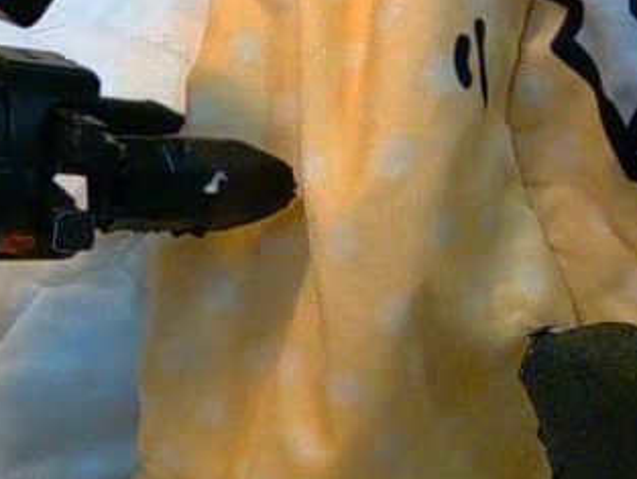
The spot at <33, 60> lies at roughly 22.6 centimetres from the camera.
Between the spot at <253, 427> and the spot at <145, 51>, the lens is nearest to the spot at <253, 427>.
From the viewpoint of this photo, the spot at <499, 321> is 26.8 centimetres away.
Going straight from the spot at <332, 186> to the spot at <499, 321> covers 6.9 centimetres.
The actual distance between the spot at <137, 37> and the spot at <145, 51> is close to 1.3 centimetres.
